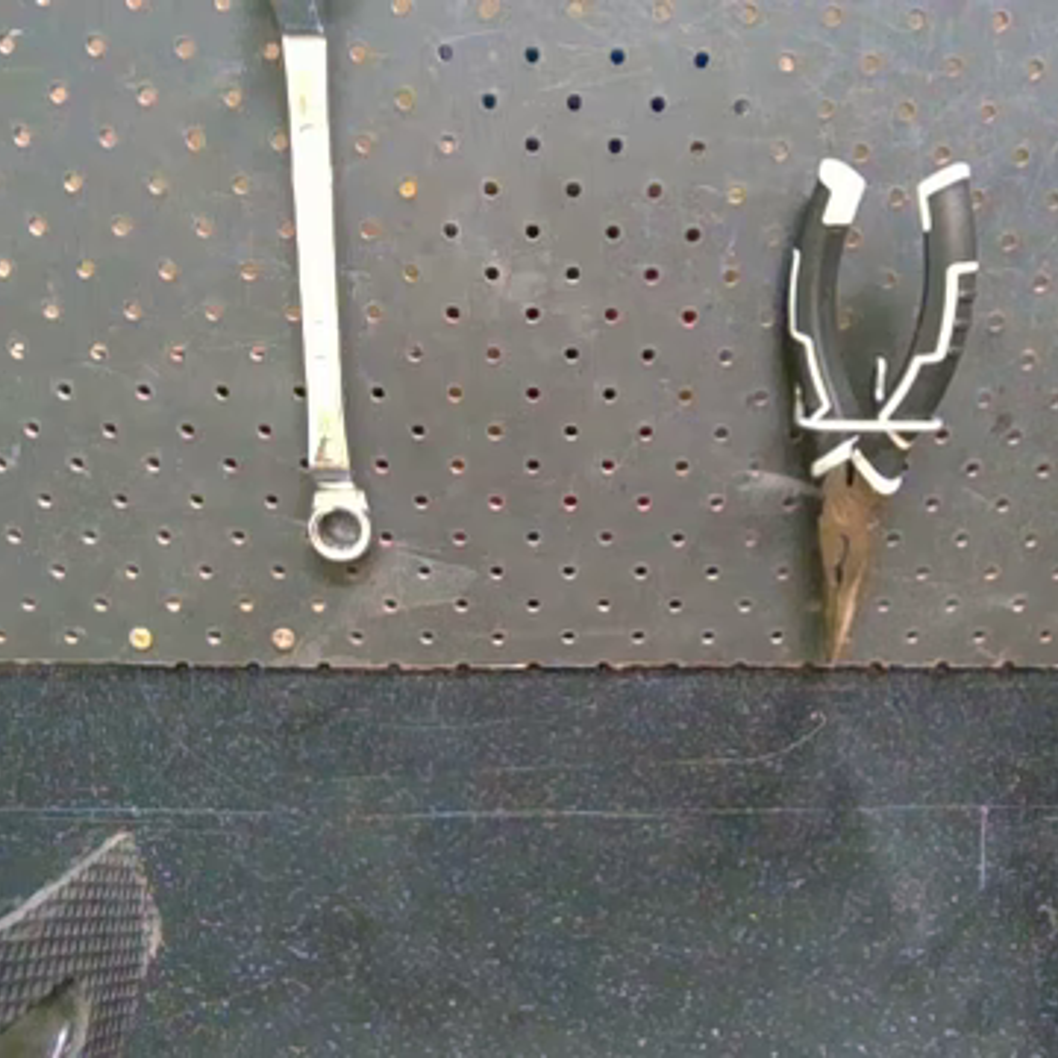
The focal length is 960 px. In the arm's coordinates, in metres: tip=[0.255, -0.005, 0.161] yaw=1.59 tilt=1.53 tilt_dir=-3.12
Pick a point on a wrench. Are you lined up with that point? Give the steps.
Wrench: pixel (318, 265)
Going straight down, the gripper lands: below the image
Gap right in the image ≈ -0.099 m
Gap up in the image ≈ 0.227 m
Image right, in the arm's axes = (cos(yaw), sin(yaw)) = (cos(1.59), sin(1.59)) = (-0.019, 1.000)
Image up, in the arm's axes = (-sin(yaw), cos(yaw)) = (-1.000, -0.019)
Move = gap right · image right + gap up · image up = -0.099 · (-0.019, 1.000) + 0.227 · (-1.000, -0.019) = (-0.225, -0.103) m
Goal = tip + move = (0.255, -0.005) + (-0.225, -0.103) = (0.030, -0.108) m
Length of the move = √((-0.225)² + (-0.103)²) = 0.247 m
Lined up (within 0.02 m)? 0.247 ≥ 0.02, so no
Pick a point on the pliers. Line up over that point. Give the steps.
Pliers: pixel (847, 506)
Going straight down, the gripper lands: below the image
Gap right in the image ≈ 0.078 m
Gap up in the image ≈ 0.228 m
Image right, in the arm's axes = (cos(yaw), sin(yaw)) = (cos(1.59), sin(1.59)) = (-0.019, 1.000)
Image up, in the arm's axes = (-sin(yaw), cos(yaw)) = (-1.000, -0.019)
Move = gap right · image right + gap up · image up = 0.078 · (-0.019, 1.000) + 0.228 · (-1.000, -0.019) = (-0.229, 0.074) m
Goal = tip + move = (0.255, -0.005) + (-0.229, 0.074) = (0.026, 0.069) m
Length of the move = √((-0.229)² + 0.074²) = 0.241 m
Lined up before the move (within 0.02 m)? 0.241 ≥ 0.02, so no
